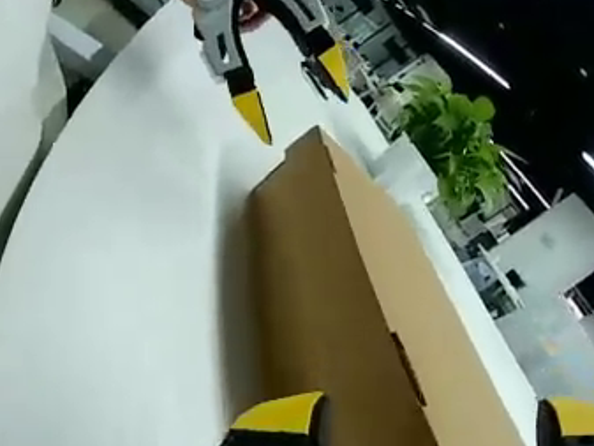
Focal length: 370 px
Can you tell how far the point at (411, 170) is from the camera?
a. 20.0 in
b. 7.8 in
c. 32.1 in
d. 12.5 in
c. 32.1 in
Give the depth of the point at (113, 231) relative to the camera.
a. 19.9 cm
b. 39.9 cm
a. 19.9 cm
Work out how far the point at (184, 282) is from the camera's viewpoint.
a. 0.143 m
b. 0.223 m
b. 0.223 m
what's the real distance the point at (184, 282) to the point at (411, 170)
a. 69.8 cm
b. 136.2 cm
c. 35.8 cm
a. 69.8 cm
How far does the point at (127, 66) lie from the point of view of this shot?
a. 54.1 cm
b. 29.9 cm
b. 29.9 cm
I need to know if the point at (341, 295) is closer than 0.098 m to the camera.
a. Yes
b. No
b. No
